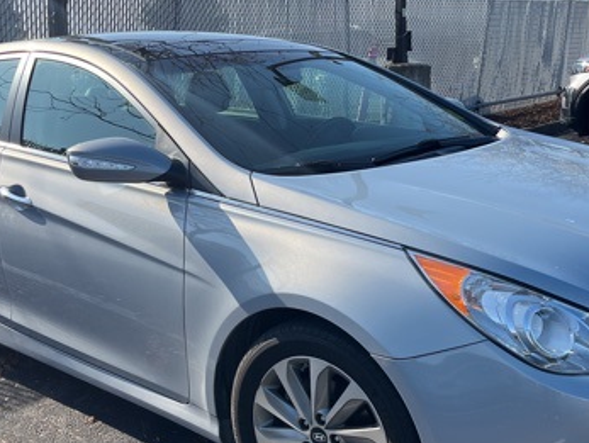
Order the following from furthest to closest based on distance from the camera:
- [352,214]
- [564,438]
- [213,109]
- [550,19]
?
[550,19] → [213,109] → [352,214] → [564,438]

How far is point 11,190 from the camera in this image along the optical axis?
12.9 ft

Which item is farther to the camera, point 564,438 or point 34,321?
point 34,321

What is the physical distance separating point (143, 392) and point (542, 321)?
5.34 feet

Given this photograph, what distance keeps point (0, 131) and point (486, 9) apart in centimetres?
1095

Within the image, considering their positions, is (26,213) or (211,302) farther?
(26,213)

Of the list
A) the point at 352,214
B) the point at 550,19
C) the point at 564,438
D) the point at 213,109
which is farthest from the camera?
the point at 550,19

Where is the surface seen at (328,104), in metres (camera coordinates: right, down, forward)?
(0.15, -0.50, 3.99)

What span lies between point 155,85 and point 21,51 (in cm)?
101

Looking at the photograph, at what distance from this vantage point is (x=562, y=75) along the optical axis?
53.1ft

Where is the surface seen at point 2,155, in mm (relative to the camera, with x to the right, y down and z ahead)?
(-1266, -286, 4063)

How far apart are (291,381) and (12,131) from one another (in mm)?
1906

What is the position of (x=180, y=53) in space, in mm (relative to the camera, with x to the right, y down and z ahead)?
(-484, -714, 3996)

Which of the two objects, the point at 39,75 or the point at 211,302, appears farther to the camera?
the point at 39,75

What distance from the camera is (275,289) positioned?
2899 mm

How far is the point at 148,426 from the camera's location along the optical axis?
3.95 metres

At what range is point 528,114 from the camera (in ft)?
47.3

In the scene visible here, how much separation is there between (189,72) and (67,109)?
1.81ft

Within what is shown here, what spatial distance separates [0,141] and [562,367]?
2.72 metres

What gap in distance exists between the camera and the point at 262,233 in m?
3.03

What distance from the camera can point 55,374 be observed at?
4588mm

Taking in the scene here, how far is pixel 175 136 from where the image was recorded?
340cm

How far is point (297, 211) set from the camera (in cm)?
300
